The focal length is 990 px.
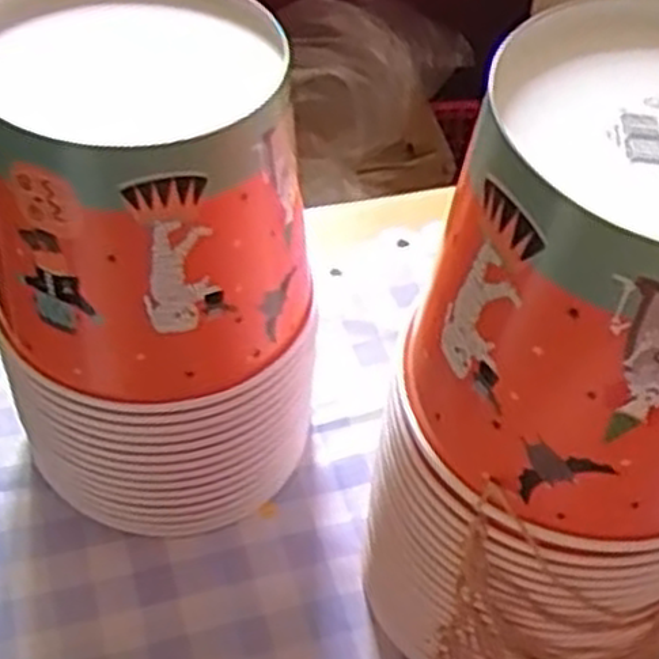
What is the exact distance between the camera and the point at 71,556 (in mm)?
529

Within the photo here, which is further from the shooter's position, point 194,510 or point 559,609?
point 194,510

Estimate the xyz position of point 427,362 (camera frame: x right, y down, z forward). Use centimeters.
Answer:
(3.7, 1.2, 37.3)

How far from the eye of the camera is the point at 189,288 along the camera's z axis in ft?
1.380

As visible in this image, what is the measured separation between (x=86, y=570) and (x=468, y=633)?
21.2 cm

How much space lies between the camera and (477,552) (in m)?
0.381

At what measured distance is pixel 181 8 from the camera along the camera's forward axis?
0.447 metres

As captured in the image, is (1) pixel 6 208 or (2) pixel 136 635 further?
(2) pixel 136 635

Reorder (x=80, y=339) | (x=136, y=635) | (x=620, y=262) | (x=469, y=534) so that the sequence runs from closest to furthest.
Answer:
(x=620, y=262), (x=469, y=534), (x=80, y=339), (x=136, y=635)

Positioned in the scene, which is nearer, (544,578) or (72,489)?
(544,578)

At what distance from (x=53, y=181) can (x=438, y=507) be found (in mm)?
192

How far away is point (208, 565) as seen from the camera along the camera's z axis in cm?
52.6

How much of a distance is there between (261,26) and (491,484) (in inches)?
8.64

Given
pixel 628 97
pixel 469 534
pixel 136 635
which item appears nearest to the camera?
pixel 628 97

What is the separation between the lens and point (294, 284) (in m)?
0.470

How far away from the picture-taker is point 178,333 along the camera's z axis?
0.434m

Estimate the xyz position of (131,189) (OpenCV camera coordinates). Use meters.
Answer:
(-0.074, -0.052, 0.382)

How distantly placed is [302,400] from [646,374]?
25.3 cm

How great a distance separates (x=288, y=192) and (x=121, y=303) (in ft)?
0.281

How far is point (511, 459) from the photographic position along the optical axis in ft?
1.136

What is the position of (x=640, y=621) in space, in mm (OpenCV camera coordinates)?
(135, 127, 412)

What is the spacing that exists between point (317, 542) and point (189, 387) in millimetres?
134

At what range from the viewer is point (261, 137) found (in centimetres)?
40.0
